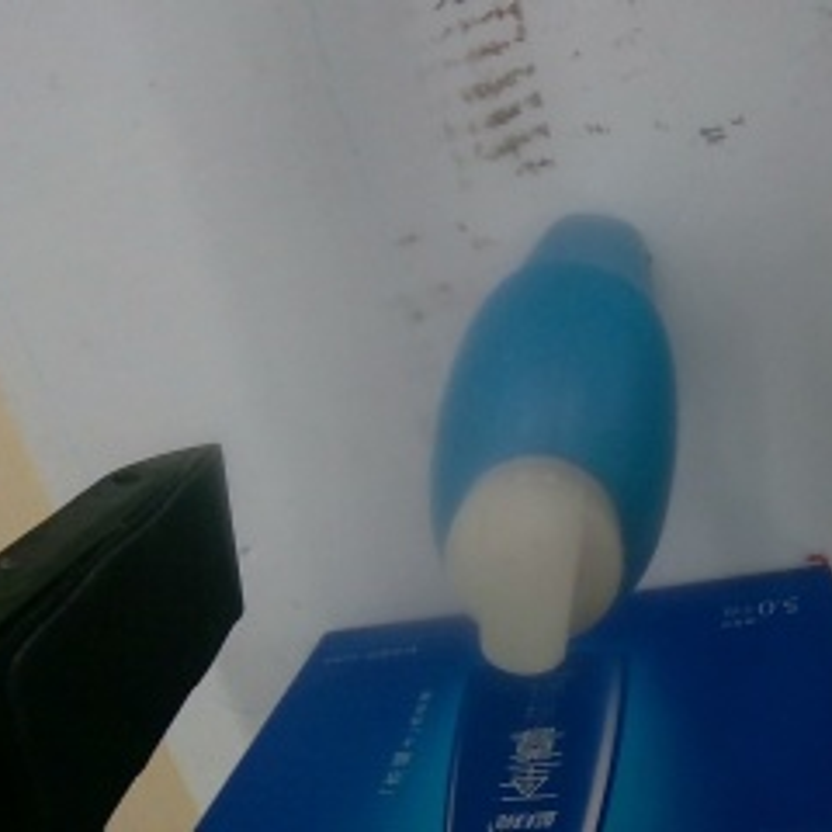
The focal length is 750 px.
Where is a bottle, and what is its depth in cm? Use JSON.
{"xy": [556, 424], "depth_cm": 14.7}
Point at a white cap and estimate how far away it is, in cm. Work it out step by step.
Pixel: (535, 552)
Edges: (499, 470), (572, 631)
Span in the image = √((572 - 499)² + (631 - 470)²) = 177 px
Actual span ≈ 3.2 cm
Depth = focal length × actual span / span in the image = 750 × 3.2 / 177 = 13.6 cm
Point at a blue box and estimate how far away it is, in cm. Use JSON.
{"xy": [708, 722], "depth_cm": 26.2}
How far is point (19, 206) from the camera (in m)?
0.32
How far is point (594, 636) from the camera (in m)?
0.32
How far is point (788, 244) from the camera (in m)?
0.29
